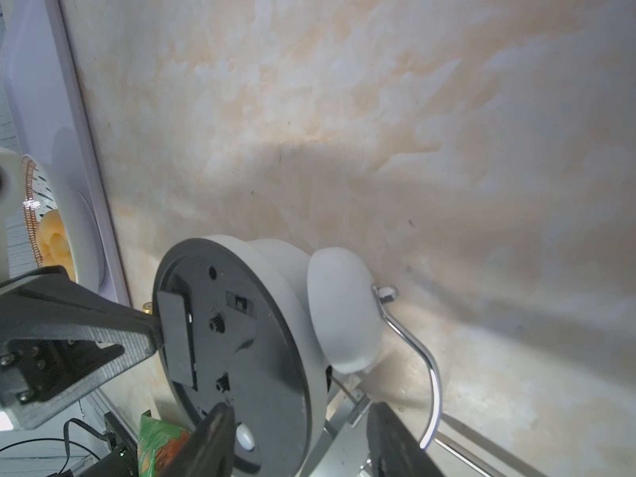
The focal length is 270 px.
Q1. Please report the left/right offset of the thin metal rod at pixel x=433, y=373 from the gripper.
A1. 6 cm right

